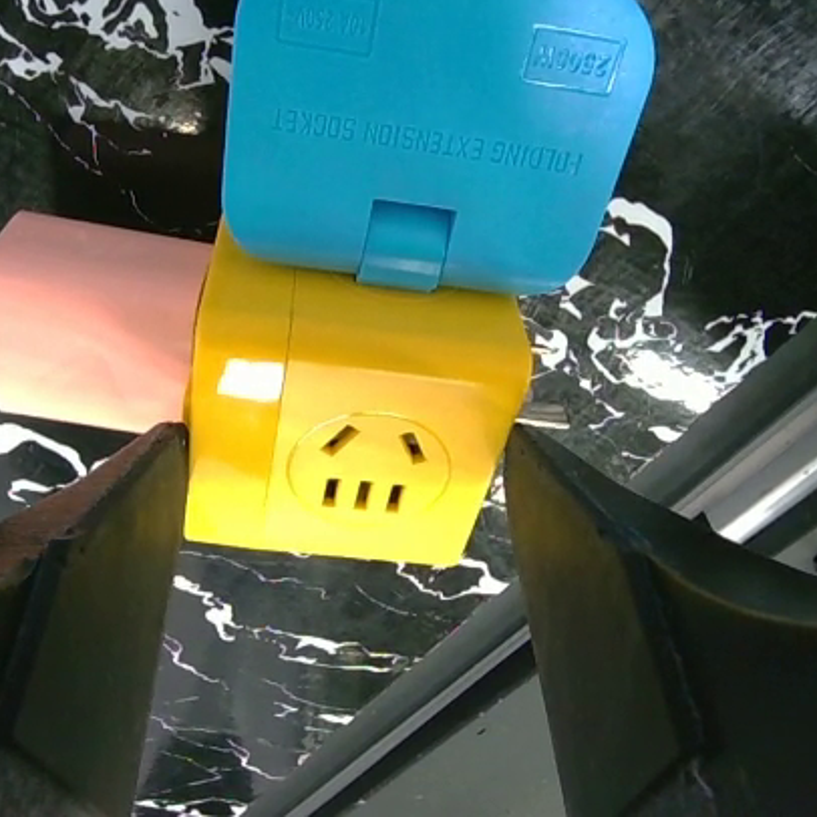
If a line-scan sensor read this frame column by column starting from the right edge, which would it capture first, the yellow cube socket or the pale pink plug?
Answer:
the yellow cube socket
Would it be wrong to say the pale pink plug is in the left half of the picture?
Answer:
no
